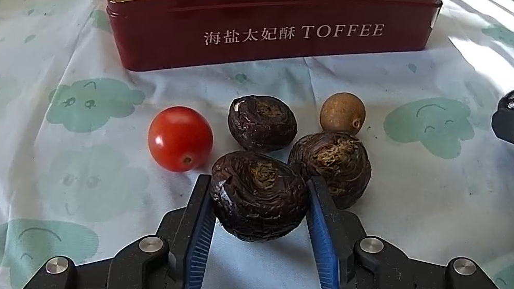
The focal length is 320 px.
| camera range to the red tomato at 181,138 (centimetres) | 13.6 |
| measured depth of the cloud-print tablecloth at 0,165 (centimetres) | 13.8 |
| farther from lens, the open red toffee tin at 165,41 or the brown longan at 342,113 | open red toffee tin |
| the red tomato at 181,138 physical width (centimetres) | 3.0 |
